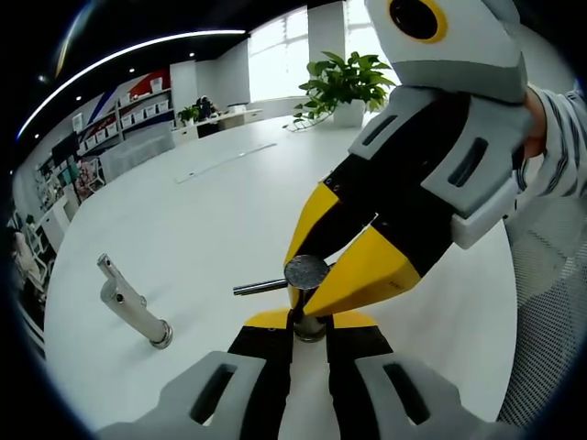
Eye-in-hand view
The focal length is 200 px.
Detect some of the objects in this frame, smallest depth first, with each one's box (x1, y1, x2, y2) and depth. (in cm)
green potted plant: [294, 51, 394, 129]; 60.4 cm
green potted plant: [178, 105, 199, 126]; 222.7 cm
white desk: [172, 109, 263, 145]; 284.0 cm
white storage bin: [157, 100, 169, 113]; 288.1 cm

